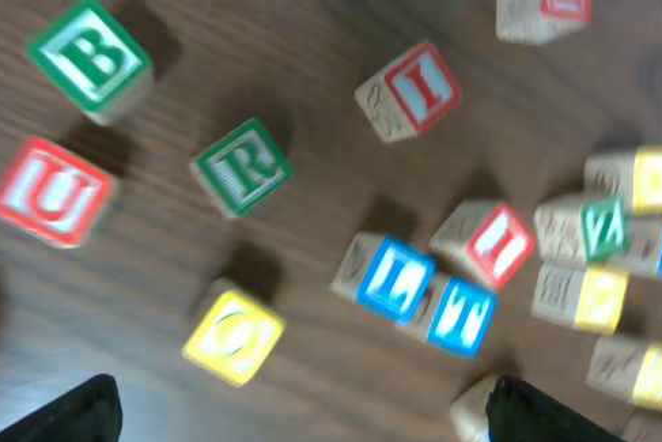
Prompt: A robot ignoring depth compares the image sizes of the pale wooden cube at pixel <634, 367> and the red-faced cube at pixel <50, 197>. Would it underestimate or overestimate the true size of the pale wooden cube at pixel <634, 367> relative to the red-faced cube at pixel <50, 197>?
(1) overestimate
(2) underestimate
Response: (2)

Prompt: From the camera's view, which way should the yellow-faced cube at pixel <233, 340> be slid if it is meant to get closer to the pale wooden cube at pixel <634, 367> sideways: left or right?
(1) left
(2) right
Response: (2)

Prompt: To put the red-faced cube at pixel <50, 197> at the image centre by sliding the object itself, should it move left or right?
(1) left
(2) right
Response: (2)

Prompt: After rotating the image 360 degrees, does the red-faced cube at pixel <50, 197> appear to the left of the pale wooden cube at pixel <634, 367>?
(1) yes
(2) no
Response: (1)

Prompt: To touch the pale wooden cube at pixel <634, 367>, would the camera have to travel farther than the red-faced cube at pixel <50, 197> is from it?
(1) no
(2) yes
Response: (2)

